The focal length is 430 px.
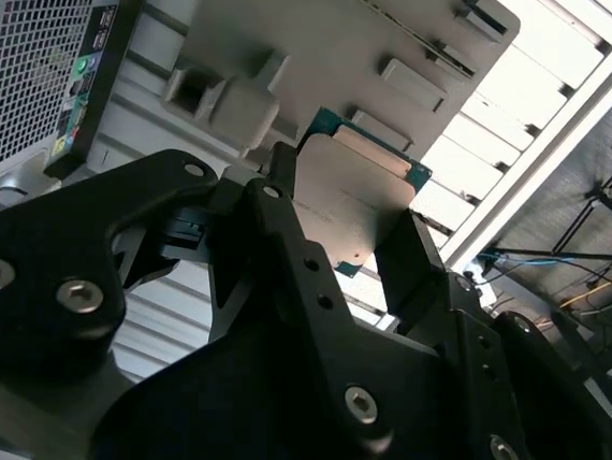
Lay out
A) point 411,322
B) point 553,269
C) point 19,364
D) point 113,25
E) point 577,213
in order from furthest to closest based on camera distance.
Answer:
point 553,269, point 577,213, point 113,25, point 411,322, point 19,364

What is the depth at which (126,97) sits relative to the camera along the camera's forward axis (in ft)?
1.17

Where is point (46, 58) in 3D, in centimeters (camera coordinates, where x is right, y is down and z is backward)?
(-15.6, -10.4, -25.5)

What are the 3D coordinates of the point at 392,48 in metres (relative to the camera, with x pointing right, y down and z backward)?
(0.067, -0.140, -0.323)

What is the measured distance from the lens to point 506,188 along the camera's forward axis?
384 mm

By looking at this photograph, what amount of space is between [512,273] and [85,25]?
1.42 meters

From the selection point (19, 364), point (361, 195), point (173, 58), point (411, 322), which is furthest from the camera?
point (173, 58)

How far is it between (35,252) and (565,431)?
0.11 metres

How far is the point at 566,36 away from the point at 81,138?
0.40 metres

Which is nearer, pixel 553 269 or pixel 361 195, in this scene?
pixel 361 195

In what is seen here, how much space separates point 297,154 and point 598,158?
1360 mm

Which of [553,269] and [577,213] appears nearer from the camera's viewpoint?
[577,213]

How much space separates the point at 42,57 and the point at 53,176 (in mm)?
111

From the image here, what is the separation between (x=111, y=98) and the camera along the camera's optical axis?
35.7 cm

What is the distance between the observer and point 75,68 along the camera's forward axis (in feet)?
0.96

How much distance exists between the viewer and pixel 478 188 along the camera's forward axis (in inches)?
15.21

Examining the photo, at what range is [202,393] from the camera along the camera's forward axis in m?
0.06

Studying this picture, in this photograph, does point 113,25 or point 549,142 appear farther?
point 549,142

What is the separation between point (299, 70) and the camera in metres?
0.33

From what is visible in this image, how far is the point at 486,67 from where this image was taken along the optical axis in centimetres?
32.5

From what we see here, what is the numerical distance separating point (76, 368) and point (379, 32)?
321mm

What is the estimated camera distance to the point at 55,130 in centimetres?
31.4

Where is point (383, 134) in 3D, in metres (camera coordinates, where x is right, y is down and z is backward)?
(0.065, -0.079, -0.348)
